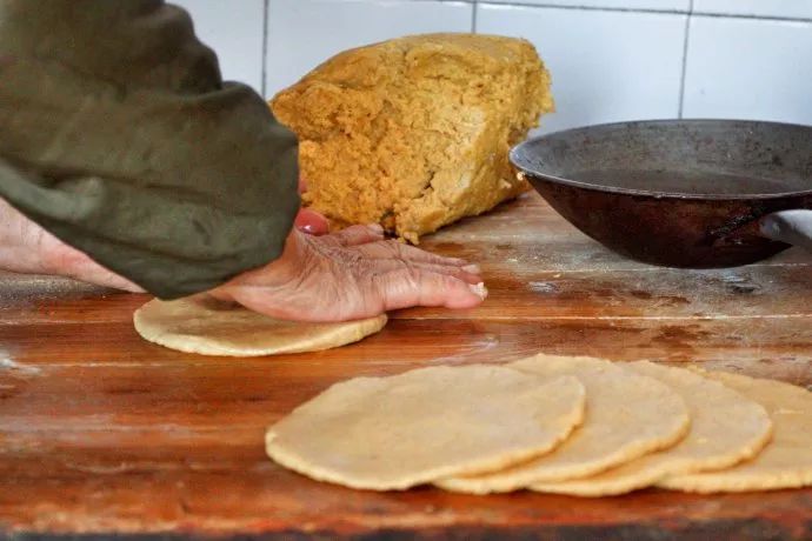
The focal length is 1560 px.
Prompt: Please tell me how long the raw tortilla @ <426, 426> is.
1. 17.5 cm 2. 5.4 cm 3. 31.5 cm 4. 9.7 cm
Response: 1

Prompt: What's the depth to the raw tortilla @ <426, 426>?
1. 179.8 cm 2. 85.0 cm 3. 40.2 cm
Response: 2

